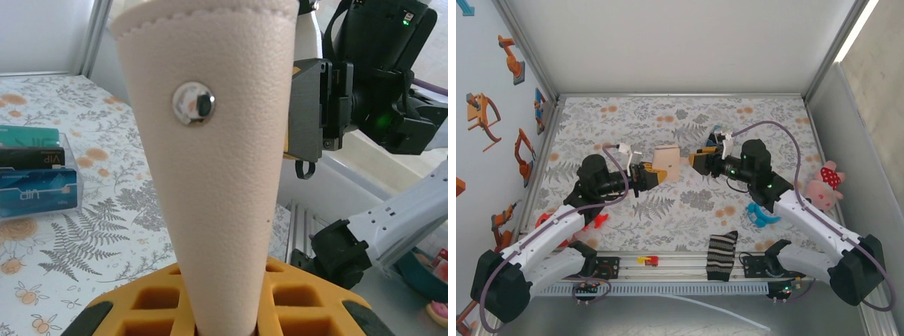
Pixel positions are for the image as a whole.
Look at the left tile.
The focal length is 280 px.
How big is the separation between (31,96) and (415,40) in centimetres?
67.0

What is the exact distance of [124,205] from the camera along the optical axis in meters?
0.46

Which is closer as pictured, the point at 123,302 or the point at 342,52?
the point at 123,302

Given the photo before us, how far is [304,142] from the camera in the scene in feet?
0.52

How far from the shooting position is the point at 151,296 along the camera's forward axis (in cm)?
7.1

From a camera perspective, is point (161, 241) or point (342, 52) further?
point (161, 241)

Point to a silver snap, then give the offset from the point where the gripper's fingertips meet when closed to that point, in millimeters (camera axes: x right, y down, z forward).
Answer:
(194,103), offset (-6, -44, -53)

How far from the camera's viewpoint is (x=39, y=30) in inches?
25.83

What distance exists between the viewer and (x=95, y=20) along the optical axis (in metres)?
0.75

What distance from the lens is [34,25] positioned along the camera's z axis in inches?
25.26

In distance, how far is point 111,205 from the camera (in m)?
0.45

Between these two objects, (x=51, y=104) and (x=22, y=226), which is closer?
(x=22, y=226)

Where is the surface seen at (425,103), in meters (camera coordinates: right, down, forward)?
(0.206, -0.065, 0.274)

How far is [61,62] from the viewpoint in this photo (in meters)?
0.77

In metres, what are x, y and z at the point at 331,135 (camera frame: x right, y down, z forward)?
(0.077, -0.022, 0.191)

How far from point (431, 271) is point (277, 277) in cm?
84.9

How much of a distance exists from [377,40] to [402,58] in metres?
0.03

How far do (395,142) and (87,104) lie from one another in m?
0.66
